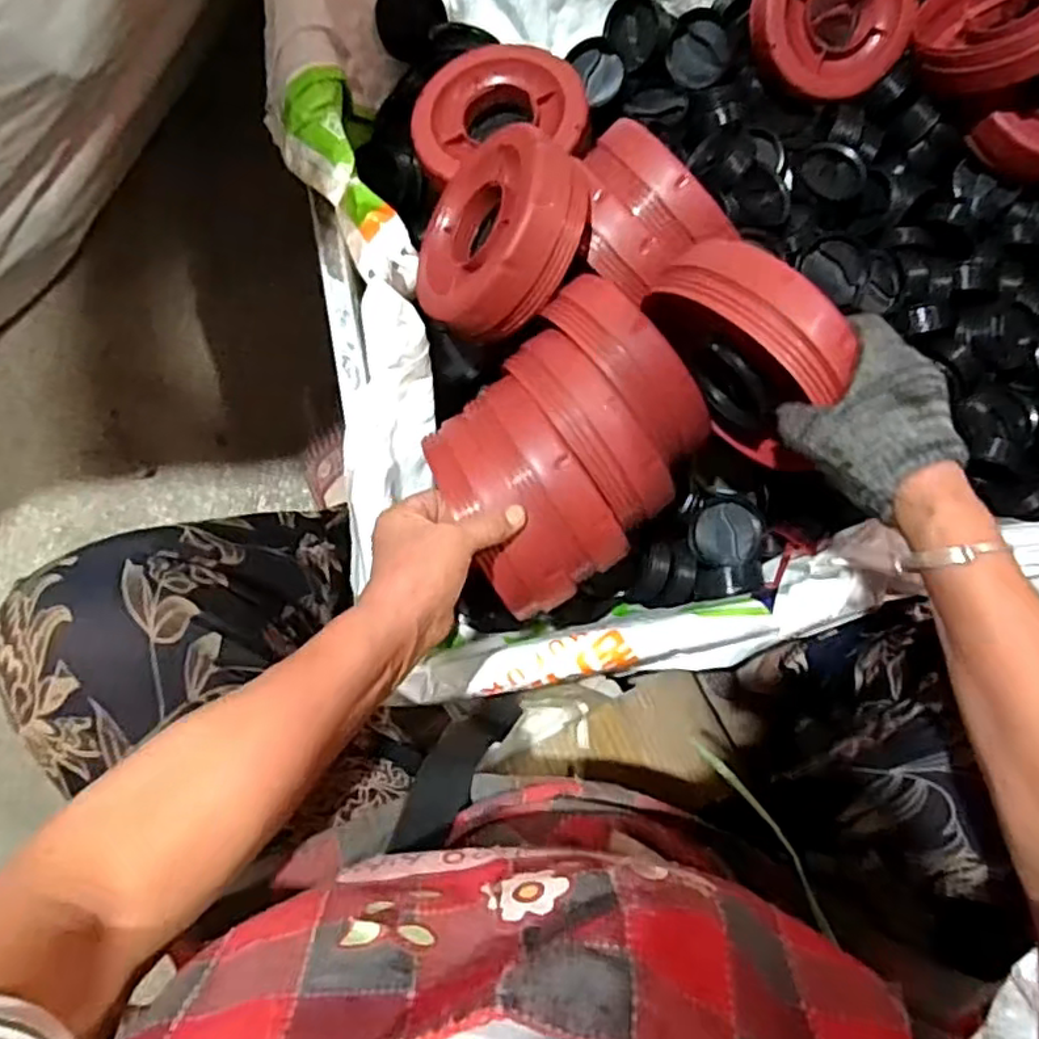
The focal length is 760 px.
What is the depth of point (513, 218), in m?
0.560
